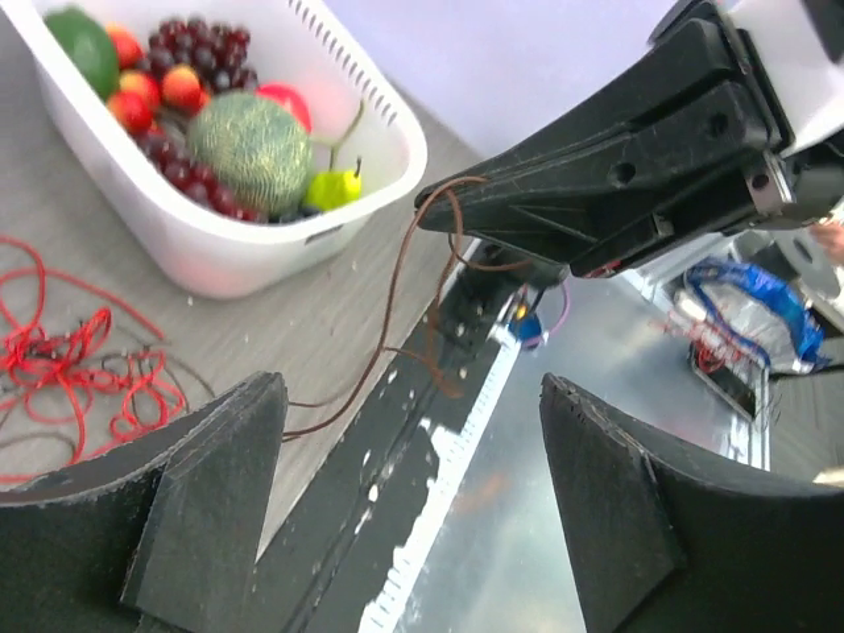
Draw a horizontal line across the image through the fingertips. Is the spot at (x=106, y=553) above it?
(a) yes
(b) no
b
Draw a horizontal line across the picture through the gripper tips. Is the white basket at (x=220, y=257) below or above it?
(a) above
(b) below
a
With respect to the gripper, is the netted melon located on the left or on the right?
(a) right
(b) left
b
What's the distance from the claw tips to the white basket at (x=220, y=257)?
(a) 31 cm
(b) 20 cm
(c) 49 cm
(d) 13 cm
a
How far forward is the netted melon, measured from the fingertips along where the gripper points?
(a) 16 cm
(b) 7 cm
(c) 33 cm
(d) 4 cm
c
